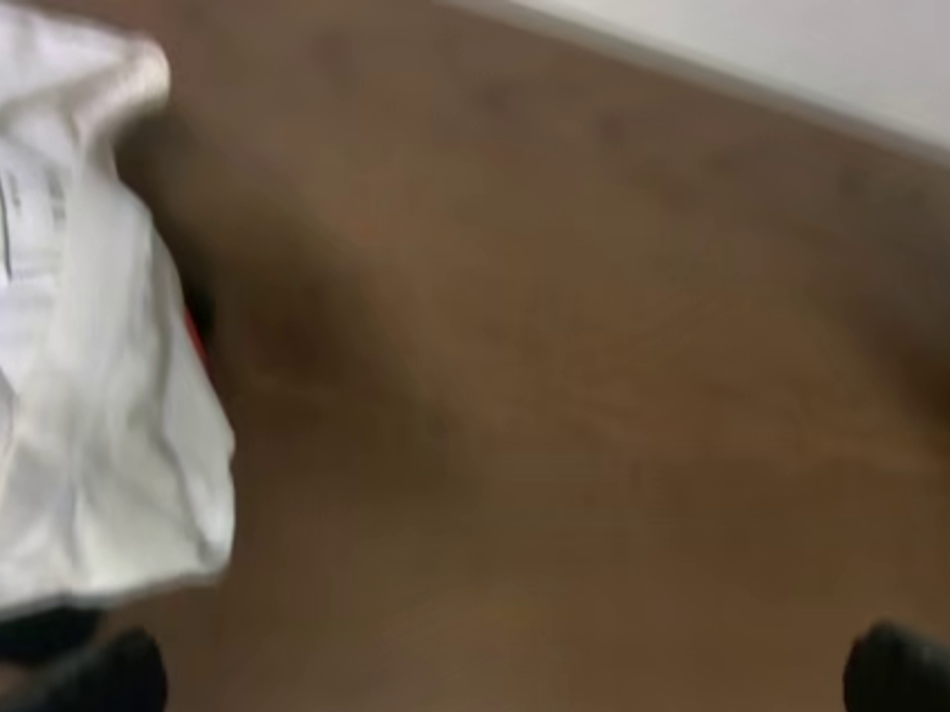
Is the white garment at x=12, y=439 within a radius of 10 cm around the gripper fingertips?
No.

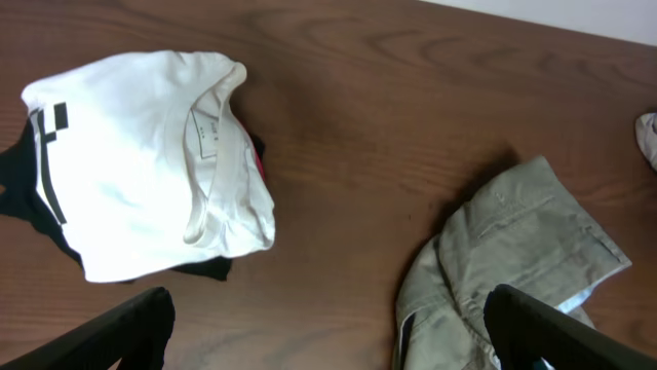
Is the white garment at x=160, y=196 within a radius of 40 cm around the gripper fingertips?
Yes.

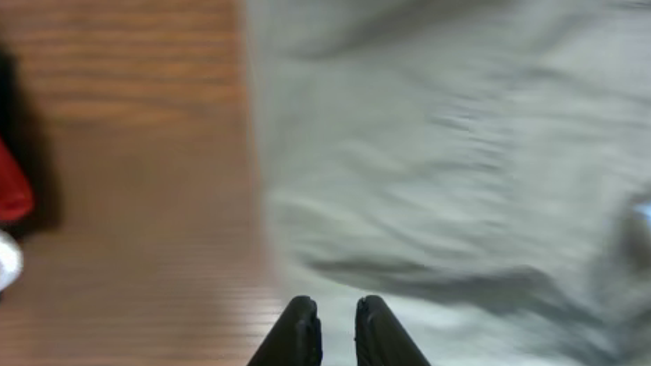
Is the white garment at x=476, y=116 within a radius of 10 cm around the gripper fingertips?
No.

